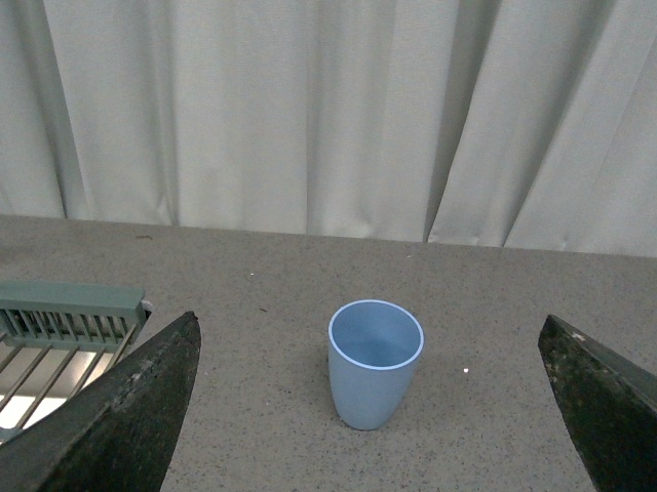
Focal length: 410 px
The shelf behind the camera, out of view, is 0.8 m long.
Q: The grey-green slatted rack at (61, 329) nearer to the lens than the surface at (145, 201)? (yes/no)
A: Yes.
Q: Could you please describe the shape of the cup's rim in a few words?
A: Round, like a circle
Q: How far away does the surface at (481, 415) sit from the point where this was shot? Roughly is fine.
A: 16 inches.
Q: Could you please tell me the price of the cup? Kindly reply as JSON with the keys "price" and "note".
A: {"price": null, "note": "The price can't be told from the photo."}
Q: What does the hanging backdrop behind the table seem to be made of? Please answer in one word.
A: Fabric
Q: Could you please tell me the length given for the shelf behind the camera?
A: The shelf's length is given as 0.8 m.
